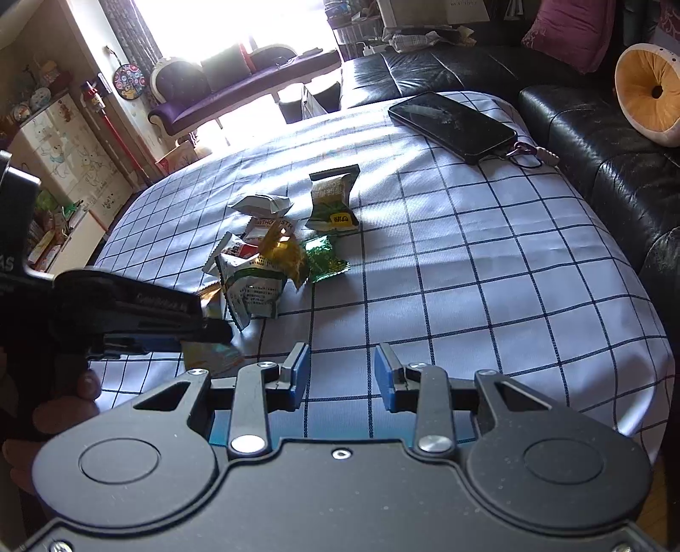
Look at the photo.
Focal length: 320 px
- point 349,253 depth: 26 centimeters.
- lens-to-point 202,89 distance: 228 centimeters.
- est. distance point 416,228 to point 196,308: 18 centimeters.
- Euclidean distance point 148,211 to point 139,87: 266 centimeters.
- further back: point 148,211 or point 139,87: Point 139,87.
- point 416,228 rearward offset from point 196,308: 10 centimeters.
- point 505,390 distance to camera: 8 centimeters.
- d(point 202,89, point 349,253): 292 centimeters.
